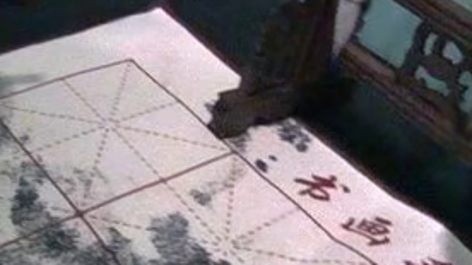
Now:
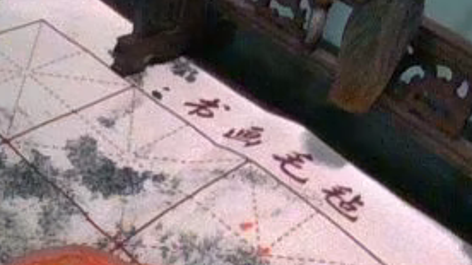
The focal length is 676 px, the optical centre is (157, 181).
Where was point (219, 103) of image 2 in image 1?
[336, 182]
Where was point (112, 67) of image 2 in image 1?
[209, 125]
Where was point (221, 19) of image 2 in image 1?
[341, 77]
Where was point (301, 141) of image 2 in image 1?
[439, 243]
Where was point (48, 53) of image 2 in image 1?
[135, 102]
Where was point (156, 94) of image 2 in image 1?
[261, 165]
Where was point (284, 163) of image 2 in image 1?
out of view
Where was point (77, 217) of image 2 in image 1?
out of view
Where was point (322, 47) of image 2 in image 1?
out of view
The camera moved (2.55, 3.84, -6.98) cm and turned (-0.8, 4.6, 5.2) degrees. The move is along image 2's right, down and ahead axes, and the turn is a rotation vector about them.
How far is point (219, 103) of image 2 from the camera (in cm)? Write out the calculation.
Match in image 1: (336, 182)
Lens distortion: small
Without the rotation = (336, 182) rotated by (0.8, -4.6, -5.2) degrees = (278, 159)
Disparity in x = 278 - 219 = 59 px
Pixels from centre = 278 - 157 = 121 px
Depth = (focal length · move right - pixels from centre · move ahead) / disparity = (676 · 2.55 - 121 · (-6.98)) / 59 = (1723.8 - (-844.58)) / 59 = 2568.38 / 59 = 43.5 cm
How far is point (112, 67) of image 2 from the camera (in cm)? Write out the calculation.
Match in image 1: (209, 125)
Lens distortion: small
Without the rotation = (209, 125) rotated by (0.8, -4.6, -5.2) degrees = (149, 114)
Disparity in y = 114 - 67 = 47 px
Pixels from centre = 114 - 181 = -67 px
Depth = (focal length · move down - pixels from centre · move ahead) / disparity = (676 · 3.84 - (-67) · (-6.98)) / 47 = (2595.84 - 467.66) / 47 = 2128.18 / 47 = 45.3 cm
